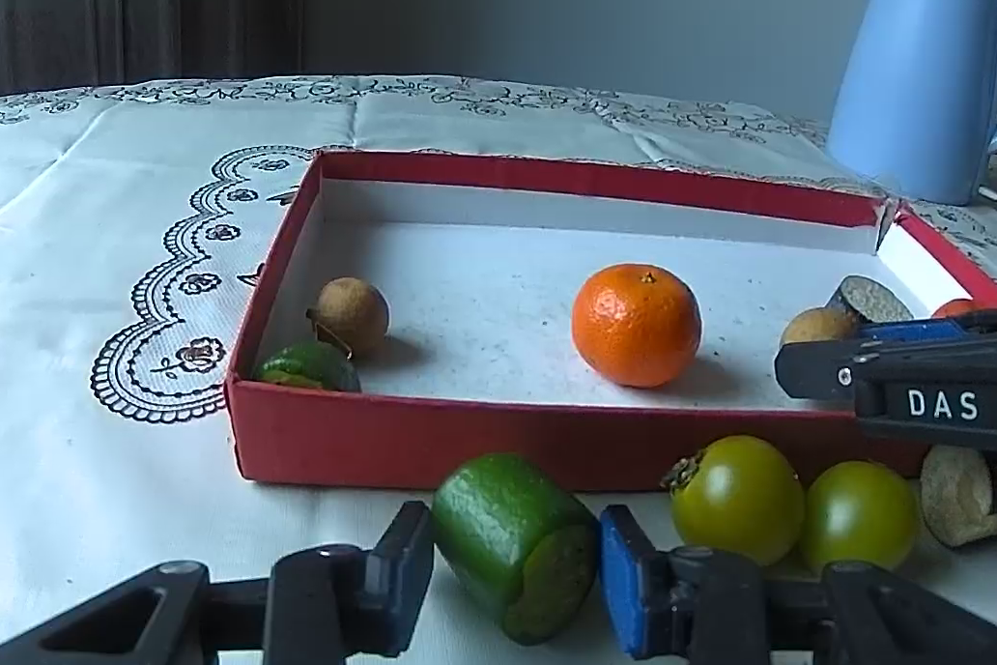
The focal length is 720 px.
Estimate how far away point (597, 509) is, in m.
0.193
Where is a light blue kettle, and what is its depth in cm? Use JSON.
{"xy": [923, 91], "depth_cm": 51.0}
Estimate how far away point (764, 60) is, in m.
1.128
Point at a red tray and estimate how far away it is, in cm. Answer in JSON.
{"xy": [477, 247], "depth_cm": 32.3}
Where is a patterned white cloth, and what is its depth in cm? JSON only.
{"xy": [5, 296], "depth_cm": 24.9}
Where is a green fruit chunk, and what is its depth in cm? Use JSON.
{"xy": [520, 540], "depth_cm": 13.9}
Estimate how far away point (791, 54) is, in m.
1.109
